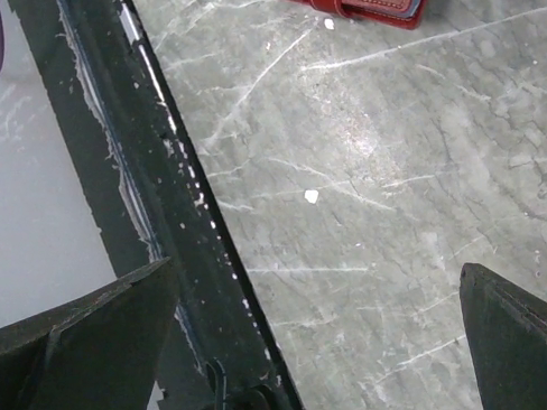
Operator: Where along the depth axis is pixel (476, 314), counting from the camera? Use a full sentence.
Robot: Measured from the camera, pixel (476, 314) is 12.5 cm away.
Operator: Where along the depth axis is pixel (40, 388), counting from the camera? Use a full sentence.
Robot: Measured from the camera, pixel (40, 388) is 8.7 cm away.
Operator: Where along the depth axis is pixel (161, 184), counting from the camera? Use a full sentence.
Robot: Measured from the camera, pixel (161, 184) is 38.9 cm away.
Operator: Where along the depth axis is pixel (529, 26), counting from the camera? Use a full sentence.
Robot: Measured from the camera, pixel (529, 26) is 23.3 cm away.
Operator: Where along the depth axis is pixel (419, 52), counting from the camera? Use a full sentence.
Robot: Measured from the camera, pixel (419, 52) is 26.7 cm away.
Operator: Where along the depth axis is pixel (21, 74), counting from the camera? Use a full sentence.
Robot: Measured from the camera, pixel (21, 74) is 48.2 cm away.
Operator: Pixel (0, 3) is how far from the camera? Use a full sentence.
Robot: The depth at pixel (0, 3) is 49.8 cm.
